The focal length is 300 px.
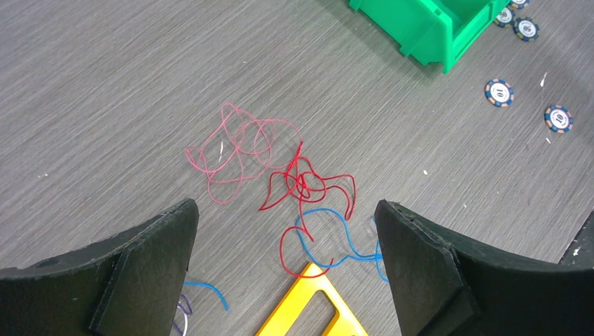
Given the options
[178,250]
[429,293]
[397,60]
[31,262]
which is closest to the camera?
[429,293]

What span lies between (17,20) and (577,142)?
0.705 m

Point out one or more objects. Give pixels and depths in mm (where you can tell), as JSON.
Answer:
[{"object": "blue cable", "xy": [348, 235]}, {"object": "yellow triangular ruler", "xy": [315, 311], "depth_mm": 312}, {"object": "pink cable", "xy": [235, 150]}, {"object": "red cable", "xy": [306, 183]}]

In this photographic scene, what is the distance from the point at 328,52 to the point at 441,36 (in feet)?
0.429

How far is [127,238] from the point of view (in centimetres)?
9.4

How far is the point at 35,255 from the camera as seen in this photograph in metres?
0.289

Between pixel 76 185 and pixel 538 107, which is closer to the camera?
pixel 76 185

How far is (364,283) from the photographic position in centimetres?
32.6

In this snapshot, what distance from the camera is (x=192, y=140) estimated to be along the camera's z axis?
0.334m

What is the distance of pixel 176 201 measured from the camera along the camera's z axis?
317mm

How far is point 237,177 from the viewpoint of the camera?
13.06 inches

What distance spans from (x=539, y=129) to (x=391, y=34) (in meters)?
0.235

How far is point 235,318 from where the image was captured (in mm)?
301

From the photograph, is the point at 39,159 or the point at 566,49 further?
the point at 566,49

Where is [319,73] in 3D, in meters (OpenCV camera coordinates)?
(0.027, -0.117, 0.373)

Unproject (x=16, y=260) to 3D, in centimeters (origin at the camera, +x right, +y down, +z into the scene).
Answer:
(-26.7, 8.8, 28.6)

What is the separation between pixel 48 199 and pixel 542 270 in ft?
1.260

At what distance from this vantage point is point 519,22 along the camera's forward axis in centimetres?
43.2
